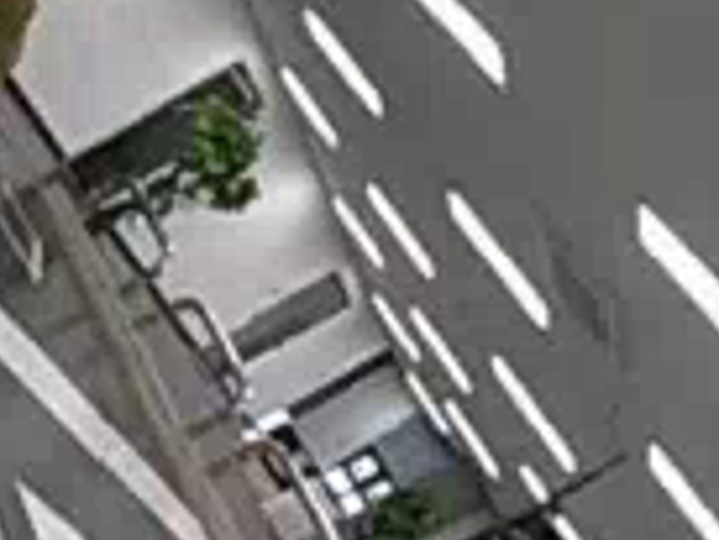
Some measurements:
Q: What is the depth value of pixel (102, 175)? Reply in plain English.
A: It's 7.61 m away.
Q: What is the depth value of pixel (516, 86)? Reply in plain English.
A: Looks like 5.60 m.
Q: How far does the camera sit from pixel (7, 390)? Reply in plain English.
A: About 4.59 m from the camera.
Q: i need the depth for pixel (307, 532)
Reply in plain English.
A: That's 7.82 m.
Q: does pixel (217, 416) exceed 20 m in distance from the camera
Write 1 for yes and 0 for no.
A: 0
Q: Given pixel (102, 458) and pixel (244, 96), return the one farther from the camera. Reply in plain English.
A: Pixel (244, 96) is the more distant one.
